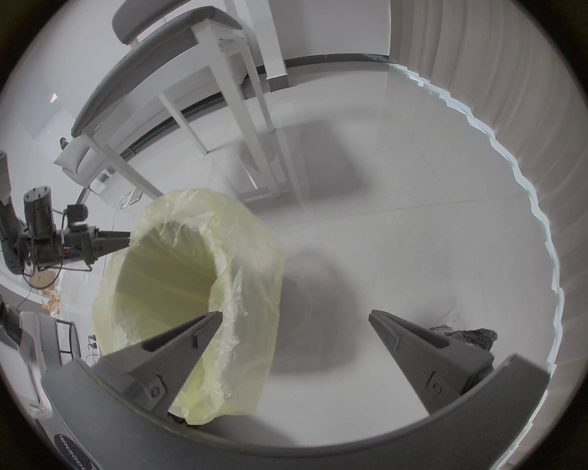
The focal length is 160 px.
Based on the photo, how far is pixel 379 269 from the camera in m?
0.33

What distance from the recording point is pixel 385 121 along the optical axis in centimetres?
52.9

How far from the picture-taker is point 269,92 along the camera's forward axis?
2.755 ft

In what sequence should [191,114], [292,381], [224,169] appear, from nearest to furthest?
[292,381] → [224,169] → [191,114]

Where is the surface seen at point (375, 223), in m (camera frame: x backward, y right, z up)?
(-0.369, 0.203, 0.029)

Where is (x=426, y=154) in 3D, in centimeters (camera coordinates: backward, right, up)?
(-42.8, 48.0, 29.0)

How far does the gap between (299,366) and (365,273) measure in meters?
0.25

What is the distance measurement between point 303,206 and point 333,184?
110 millimetres

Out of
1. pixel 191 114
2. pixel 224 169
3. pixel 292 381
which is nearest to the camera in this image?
pixel 292 381

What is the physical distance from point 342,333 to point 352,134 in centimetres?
63.9

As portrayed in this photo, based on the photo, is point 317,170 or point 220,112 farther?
point 220,112

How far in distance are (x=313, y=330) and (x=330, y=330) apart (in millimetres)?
35

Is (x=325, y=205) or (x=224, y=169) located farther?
(x=224, y=169)

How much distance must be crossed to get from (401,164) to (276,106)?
71.2 centimetres

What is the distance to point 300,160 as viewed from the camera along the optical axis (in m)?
0.50

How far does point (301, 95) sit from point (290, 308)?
105.6cm

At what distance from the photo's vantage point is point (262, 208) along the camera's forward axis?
0.45 m

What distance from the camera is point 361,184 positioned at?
42.0 centimetres

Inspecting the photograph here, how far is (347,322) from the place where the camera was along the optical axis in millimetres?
296

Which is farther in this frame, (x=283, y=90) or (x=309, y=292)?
(x=283, y=90)

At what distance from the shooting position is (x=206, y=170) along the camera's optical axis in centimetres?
58.7

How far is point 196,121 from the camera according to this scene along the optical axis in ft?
2.93

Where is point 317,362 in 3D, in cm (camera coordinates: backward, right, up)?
(-27.3, 4.9, -26.3)
